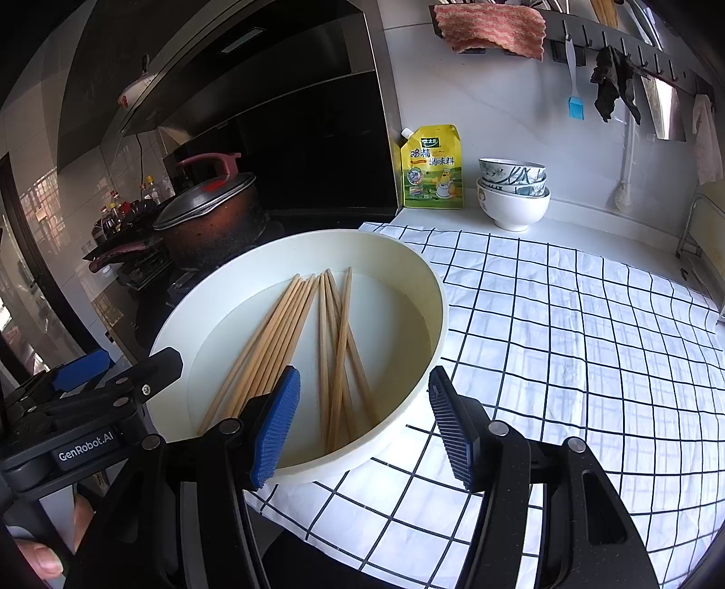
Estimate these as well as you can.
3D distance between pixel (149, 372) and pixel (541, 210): 515 millimetres
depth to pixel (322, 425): 205 millimetres
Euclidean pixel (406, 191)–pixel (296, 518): 570 millimetres
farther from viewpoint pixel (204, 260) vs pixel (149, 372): pixel (204, 260)
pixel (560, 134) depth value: 342 millimetres
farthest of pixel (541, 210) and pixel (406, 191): pixel (406, 191)
